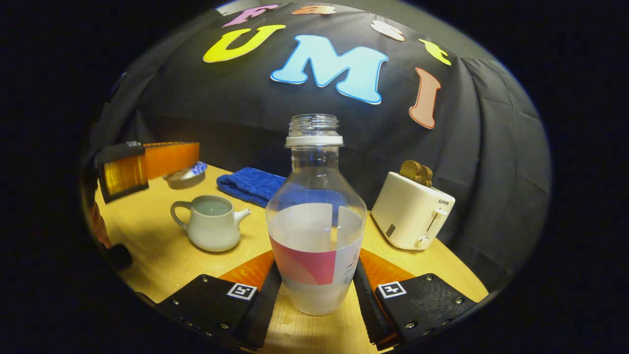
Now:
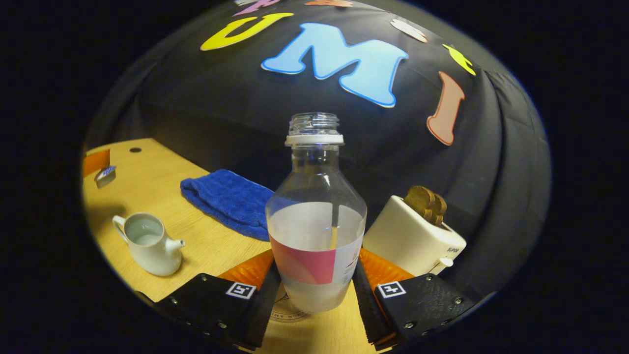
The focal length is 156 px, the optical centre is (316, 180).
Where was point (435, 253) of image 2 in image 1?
[430, 206]
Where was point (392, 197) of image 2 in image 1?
[389, 173]
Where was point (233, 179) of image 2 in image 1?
[258, 174]
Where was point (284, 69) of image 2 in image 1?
[290, 79]
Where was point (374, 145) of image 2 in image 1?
[369, 135]
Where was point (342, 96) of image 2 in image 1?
[339, 99]
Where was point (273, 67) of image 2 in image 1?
[281, 78]
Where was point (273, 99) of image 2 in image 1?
[285, 105]
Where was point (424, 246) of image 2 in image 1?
[420, 202]
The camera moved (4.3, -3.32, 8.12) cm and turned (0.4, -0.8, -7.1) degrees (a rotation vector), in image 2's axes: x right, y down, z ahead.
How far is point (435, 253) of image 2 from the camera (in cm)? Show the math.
Same point in image 1: (430, 206)
Lens distortion: too large to triangulate
Depth by eye: about 13.4 cm
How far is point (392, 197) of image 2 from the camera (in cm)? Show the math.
Same point in image 1: (389, 173)
Lens distortion: too large to triangulate
Depth by eye: about 27.9 cm
